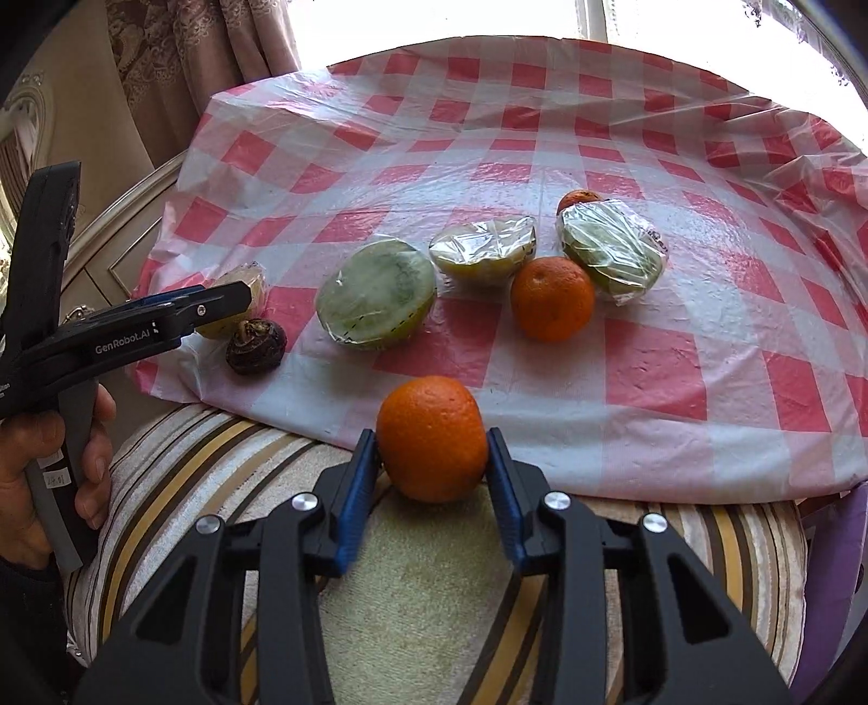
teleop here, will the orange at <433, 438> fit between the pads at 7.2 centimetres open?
yes
